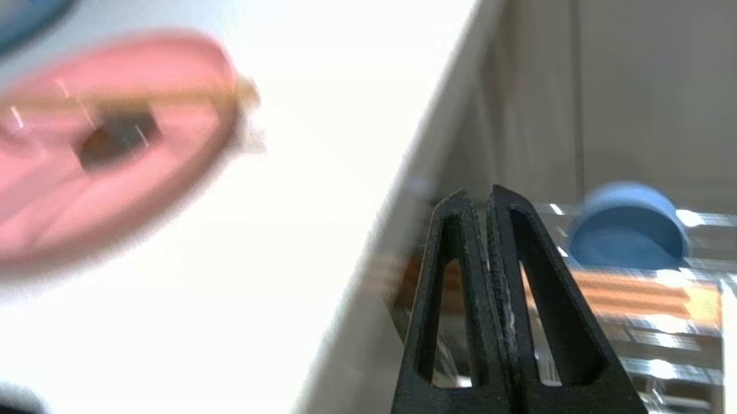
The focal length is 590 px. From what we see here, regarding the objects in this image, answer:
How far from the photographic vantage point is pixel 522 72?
0.580 meters

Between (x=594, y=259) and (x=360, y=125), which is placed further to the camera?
(x=594, y=259)

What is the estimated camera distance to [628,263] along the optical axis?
533 mm

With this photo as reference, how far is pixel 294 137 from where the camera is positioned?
318 mm

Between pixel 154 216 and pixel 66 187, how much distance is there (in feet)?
0.228

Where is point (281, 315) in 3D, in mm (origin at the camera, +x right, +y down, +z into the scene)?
(-34, 43, 234)

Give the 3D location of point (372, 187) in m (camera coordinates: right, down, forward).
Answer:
(0.002, -0.008, 0.273)

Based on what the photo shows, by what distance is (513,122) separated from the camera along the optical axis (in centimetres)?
60.8

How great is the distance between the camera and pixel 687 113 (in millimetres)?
567

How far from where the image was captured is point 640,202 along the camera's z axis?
20.16 inches

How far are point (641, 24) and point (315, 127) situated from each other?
37.1 cm

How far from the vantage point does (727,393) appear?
416 millimetres

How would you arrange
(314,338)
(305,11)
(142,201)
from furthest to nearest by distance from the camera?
(305,11) > (142,201) > (314,338)

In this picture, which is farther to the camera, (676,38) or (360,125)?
(676,38)

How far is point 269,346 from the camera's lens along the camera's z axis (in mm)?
225

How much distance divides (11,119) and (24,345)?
0.192 m

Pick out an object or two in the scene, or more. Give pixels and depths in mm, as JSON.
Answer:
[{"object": "pink plate", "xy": [65, 146], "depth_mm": 370}, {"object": "bowl", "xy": [629, 227], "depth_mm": 529}]

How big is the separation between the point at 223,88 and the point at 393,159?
109 millimetres
